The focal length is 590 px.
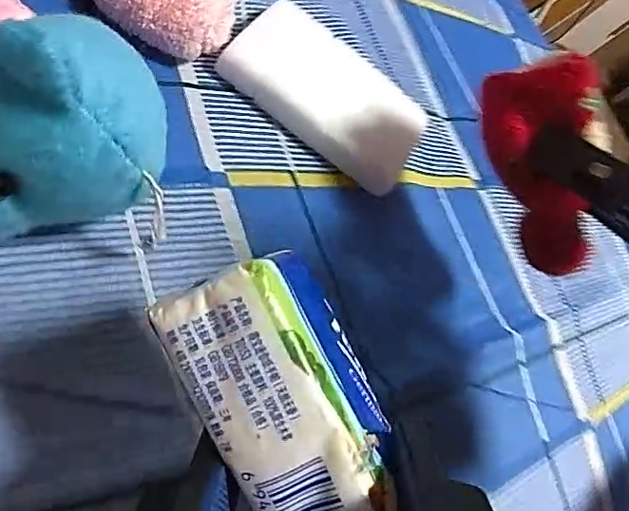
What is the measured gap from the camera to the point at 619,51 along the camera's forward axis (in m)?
2.28

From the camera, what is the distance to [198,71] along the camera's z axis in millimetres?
245

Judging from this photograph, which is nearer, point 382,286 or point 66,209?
point 66,209

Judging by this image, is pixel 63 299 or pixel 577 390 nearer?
pixel 63 299

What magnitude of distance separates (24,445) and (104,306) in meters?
0.05

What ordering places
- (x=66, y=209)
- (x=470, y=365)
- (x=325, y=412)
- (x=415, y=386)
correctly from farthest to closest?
1. (x=470, y=365)
2. (x=415, y=386)
3. (x=66, y=209)
4. (x=325, y=412)

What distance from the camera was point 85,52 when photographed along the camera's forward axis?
0.420ft

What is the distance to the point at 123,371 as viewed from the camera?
0.17m

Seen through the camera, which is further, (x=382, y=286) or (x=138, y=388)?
(x=382, y=286)

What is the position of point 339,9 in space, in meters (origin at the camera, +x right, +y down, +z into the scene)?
(0.015, -0.147, 0.328)

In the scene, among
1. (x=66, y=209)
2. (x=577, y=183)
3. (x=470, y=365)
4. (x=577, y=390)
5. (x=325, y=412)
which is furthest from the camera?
(x=577, y=390)

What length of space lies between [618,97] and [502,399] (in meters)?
2.46

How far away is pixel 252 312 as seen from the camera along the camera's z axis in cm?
10.2

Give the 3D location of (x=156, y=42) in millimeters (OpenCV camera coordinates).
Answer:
(-65, -89, 225)

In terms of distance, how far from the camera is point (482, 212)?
323 mm

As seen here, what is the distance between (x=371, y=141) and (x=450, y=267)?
0.244ft

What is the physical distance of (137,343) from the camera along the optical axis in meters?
0.18

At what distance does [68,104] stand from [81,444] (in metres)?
0.09

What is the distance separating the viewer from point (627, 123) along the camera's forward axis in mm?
2213

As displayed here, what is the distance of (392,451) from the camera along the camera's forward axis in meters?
0.10

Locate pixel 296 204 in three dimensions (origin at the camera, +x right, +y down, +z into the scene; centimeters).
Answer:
(-0.7, -2.1, 24.2)

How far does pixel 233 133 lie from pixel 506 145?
0.366 feet

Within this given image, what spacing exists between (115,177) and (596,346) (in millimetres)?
311
